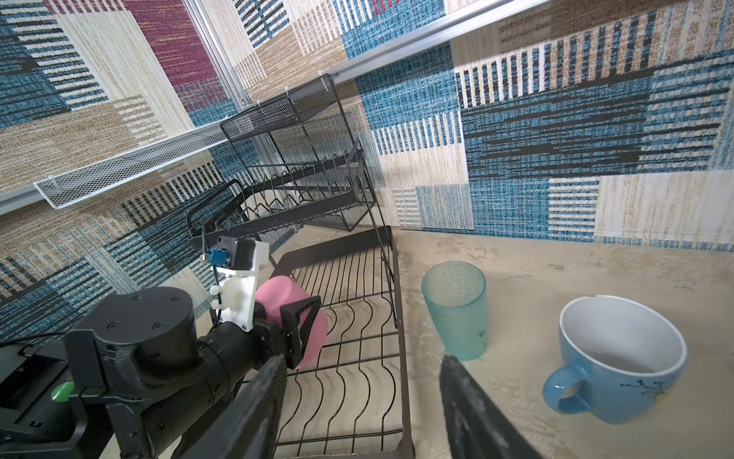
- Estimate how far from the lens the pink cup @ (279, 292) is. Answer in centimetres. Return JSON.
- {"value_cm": 34.4}
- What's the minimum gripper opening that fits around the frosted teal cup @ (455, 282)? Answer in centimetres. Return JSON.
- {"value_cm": 7.0}
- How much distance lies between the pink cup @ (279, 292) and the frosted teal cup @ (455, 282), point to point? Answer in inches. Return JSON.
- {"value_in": 9.6}
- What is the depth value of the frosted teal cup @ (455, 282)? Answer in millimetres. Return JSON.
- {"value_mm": 370}
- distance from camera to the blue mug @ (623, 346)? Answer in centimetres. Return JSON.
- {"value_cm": 27.7}
